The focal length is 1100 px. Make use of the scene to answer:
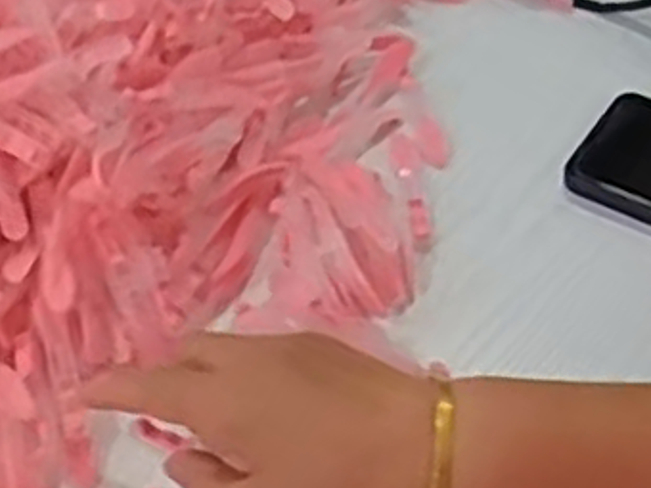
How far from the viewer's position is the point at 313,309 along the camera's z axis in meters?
0.49

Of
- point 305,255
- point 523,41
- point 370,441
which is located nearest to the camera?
point 370,441

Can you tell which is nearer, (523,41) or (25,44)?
(25,44)

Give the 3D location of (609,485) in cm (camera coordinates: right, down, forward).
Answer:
(10.0, 8.5, 37.6)

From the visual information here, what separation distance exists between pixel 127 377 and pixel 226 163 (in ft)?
0.52

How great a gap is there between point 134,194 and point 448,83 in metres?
0.20

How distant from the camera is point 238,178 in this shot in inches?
21.06

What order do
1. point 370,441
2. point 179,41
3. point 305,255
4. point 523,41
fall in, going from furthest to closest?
point 523,41 → point 179,41 → point 305,255 → point 370,441

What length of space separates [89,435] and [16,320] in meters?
0.06

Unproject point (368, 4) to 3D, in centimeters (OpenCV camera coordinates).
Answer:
(2.5, -13.8, 64.3)

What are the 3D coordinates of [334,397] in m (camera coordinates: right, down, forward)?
(0.003, 0.054, 0.390)

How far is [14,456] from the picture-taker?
0.45 meters

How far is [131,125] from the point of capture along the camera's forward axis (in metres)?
0.53

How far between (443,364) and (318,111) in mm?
176

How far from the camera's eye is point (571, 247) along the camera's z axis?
20.79 inches

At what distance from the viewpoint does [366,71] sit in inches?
24.39

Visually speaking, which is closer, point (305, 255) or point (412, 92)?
point (305, 255)

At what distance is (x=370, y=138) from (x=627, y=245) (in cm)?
14.7

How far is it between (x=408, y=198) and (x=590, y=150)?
9.7cm

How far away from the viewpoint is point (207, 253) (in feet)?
1.73

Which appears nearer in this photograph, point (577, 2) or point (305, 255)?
point (305, 255)

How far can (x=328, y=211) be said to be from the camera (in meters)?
0.53

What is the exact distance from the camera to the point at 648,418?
1.248 feet
